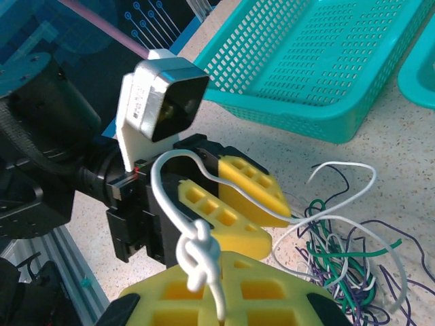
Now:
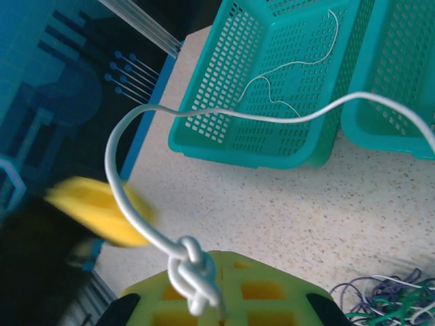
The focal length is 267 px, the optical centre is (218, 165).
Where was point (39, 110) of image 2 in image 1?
[44, 23]
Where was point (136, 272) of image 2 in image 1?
[103, 220]
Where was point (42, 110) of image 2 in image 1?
[47, 24]
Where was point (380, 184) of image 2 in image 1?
[405, 173]
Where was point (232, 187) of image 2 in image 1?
hidden
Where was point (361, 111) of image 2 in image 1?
[425, 69]
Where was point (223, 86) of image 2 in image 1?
[252, 46]
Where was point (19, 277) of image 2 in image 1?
out of view
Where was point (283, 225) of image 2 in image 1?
hidden
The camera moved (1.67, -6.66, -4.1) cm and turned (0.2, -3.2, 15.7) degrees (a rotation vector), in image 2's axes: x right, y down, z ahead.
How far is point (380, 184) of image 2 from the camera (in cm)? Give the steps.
In image 1: (405, 173)
Lens distortion: small
Corrected for the turn = (405, 173) rotated by (-0.2, 3.2, -15.7) degrees = (423, 119)
Shift in y = 119 - 184 = -65 px
Pixels from centre = 119 - 165 = -46 px
Depth = (focal length × move down - pixels from centre × move ahead) / shift = (267 × (-6.66) - (-46) × (-4.1)) / (-65) = (-1778.22 - 188.6) / (-65) = -1966.82 / (-65) = 30.3 cm
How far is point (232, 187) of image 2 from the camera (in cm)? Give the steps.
In image 1: hidden, so can't triangulate
Depth ≈ 45.0 cm
